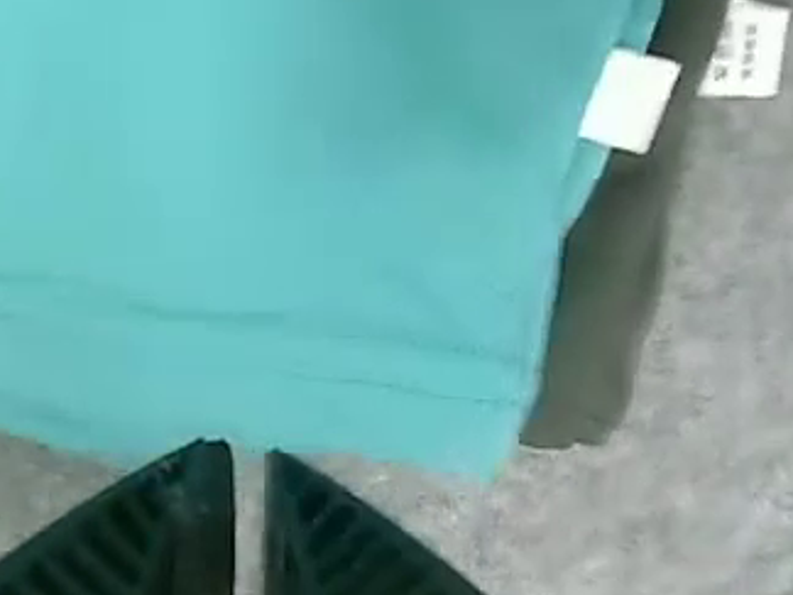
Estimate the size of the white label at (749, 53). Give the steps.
True size ~ 1.5 cm
Edge pixels: (738, 96), (762, 4)
Apparent size = sqrt((762 - 738)**2 + (96 - 4)**2) = 95 px
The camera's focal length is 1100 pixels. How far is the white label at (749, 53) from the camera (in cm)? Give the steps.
Depth = focal length * true size / apparent size = 1100 * 1.5 / 95 = 17.4 cm
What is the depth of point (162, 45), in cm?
14.9
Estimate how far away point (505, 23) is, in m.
0.147
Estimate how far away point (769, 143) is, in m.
0.197
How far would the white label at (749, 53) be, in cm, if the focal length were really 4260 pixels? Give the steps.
Depth = focal length * true size / apparent size = 4260 * 1.5 / 95 = 67.3 cm
